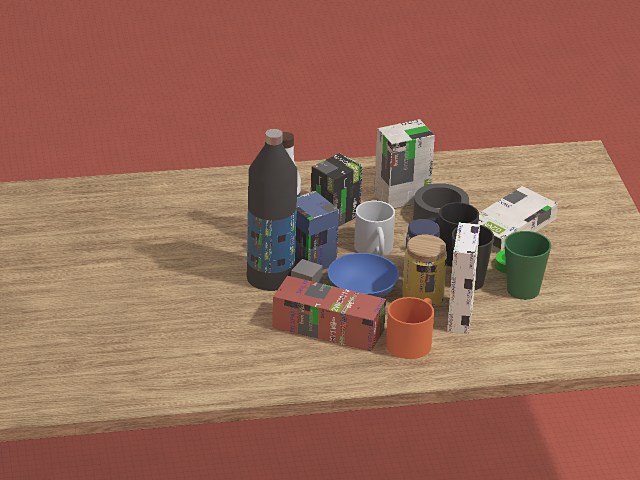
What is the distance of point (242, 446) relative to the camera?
493.4 centimetres

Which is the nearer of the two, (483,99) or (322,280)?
(322,280)

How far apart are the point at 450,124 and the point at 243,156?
56.0cm

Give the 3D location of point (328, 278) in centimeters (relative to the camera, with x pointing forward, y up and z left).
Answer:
(431.8, -7.1, -1.6)

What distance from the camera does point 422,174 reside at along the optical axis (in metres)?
4.501

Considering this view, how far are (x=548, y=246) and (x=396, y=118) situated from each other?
6.058 feet

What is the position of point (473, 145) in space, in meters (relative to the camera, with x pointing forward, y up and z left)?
(5.963, 0.241, -0.391)

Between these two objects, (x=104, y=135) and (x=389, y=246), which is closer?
(x=389, y=246)

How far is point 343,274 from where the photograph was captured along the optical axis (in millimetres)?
4308

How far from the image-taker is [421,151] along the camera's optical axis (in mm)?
4469

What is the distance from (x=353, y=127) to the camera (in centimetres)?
601.8

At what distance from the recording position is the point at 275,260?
4.242 meters

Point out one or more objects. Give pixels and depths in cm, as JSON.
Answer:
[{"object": "mug", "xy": [374, 228], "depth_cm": 434.4}]

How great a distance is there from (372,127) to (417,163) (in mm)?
1547

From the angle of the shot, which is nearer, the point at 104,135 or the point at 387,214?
the point at 387,214

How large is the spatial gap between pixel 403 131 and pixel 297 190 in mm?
269

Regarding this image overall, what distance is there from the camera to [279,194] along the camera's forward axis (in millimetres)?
4164

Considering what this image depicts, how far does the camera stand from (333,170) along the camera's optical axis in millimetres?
4411
